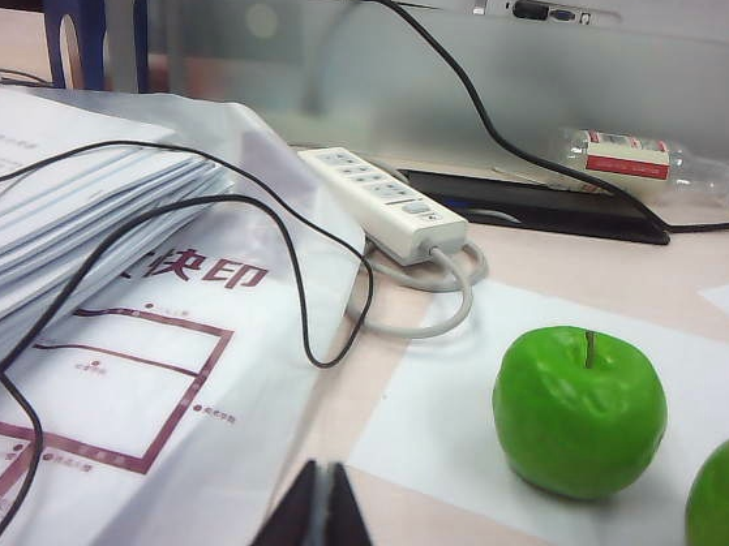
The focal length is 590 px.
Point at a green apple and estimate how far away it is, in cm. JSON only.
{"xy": [577, 395], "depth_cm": 25.9}
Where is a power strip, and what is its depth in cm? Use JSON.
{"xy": [398, 216], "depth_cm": 45.0}
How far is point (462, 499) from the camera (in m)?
0.283
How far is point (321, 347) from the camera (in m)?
0.340
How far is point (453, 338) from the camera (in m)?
0.393
